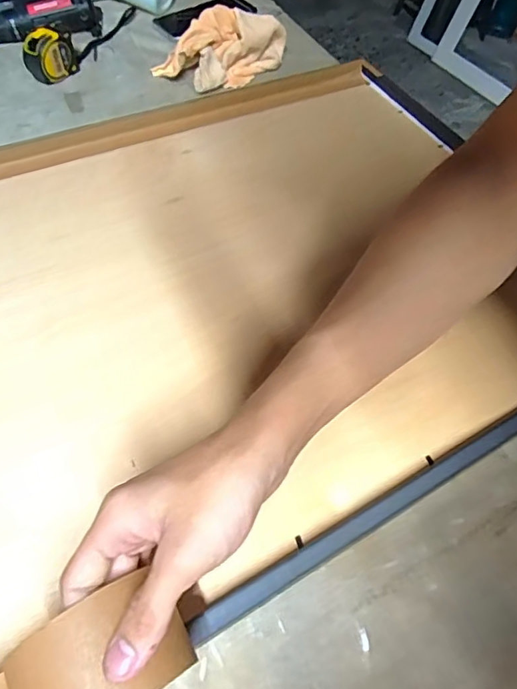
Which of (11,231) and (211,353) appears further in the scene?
(11,231)

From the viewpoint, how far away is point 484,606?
0.398 metres

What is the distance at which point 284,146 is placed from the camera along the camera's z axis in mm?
605

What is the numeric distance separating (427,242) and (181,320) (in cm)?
24.9

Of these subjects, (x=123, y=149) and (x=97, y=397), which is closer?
(x=97, y=397)

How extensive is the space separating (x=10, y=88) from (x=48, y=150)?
183 mm

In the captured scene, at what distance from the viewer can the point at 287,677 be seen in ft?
1.206

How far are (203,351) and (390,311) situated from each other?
207 millimetres

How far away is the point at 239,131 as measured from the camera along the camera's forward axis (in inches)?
23.92

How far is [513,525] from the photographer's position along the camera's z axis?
0.424 m

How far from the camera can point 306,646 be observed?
0.377m

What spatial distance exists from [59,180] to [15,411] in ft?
0.882

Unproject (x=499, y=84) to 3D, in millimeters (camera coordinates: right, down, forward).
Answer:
(1086, -1209, 2126)

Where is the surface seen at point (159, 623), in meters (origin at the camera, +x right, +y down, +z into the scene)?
(-0.044, 0.115, 0.253)

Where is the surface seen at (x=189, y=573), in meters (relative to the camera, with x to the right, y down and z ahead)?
(-0.032, 0.094, 0.249)

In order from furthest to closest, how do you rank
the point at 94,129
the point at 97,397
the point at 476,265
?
the point at 94,129, the point at 97,397, the point at 476,265

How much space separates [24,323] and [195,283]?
0.157 m

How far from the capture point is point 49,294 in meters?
0.471

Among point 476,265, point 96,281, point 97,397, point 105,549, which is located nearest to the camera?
point 105,549

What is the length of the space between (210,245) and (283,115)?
0.851ft

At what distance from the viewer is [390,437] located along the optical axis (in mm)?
427

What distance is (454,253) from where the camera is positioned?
0.974ft

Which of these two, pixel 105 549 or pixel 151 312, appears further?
pixel 151 312
